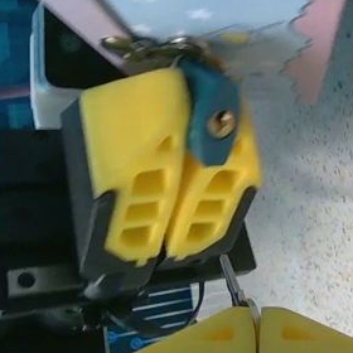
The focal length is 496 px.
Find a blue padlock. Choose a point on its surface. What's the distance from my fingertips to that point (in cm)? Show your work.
Where the fingertips would meet: pixel (258, 333), depth ≈ 9.3 cm
Blue padlock: pixel (210, 101), depth ≈ 13.0 cm
Forward = object depth - fingertip depth = 13.0 - 9.3 = 3.7 cm
Right of the fingertips ≈ -1.2 cm
Down from the fingertips ≈ -4.7 cm
Distance = sqrt(forward^2 + right^2 + down^2) = sqrt(3.7^2 + (-1.2)^2 + (-4.7)^2) = 6.1 cm
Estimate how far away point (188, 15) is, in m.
0.124
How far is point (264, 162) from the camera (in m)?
0.383
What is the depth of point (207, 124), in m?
0.131
